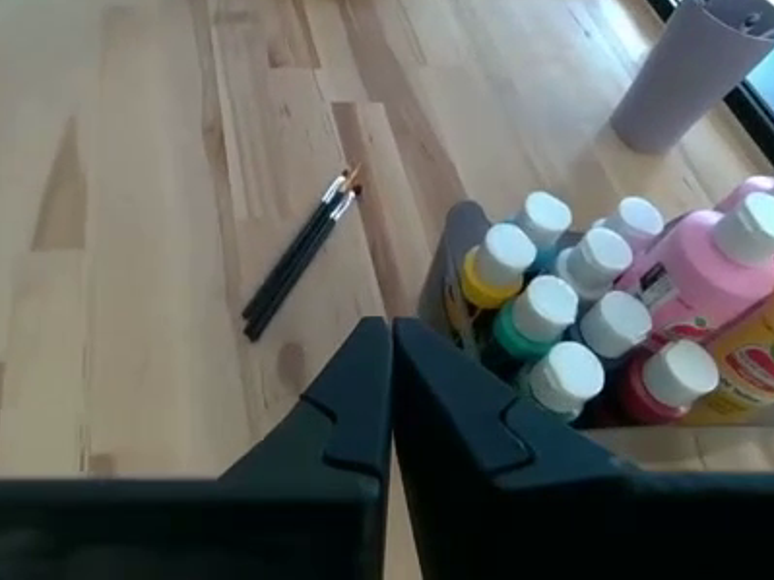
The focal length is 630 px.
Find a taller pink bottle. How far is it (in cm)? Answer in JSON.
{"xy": [703, 276], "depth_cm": 28.5}
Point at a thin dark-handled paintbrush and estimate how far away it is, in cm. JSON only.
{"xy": [268, 288], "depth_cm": 39.1}
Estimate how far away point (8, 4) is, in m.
0.501
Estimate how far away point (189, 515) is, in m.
0.034
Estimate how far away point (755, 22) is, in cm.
47.4
